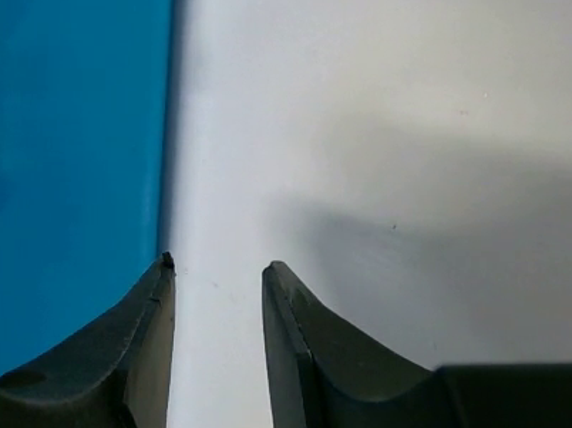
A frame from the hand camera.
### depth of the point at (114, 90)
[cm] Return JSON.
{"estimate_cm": 22.4}

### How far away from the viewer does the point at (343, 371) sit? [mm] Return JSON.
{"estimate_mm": 77}

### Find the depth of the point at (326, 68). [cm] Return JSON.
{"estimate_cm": 19.2}

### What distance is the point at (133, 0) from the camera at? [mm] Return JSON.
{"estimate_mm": 226}

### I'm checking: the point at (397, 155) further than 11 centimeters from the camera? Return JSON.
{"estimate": true}

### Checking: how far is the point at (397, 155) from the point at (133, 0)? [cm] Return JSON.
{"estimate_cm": 13.2}

